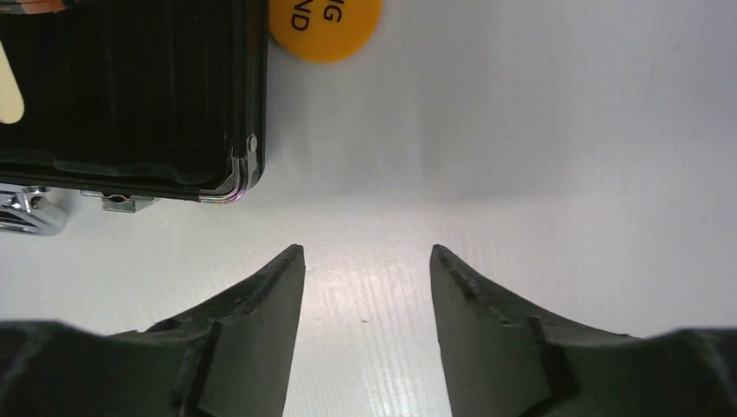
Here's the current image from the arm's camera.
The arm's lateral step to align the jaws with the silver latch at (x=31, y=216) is 6 inches left.
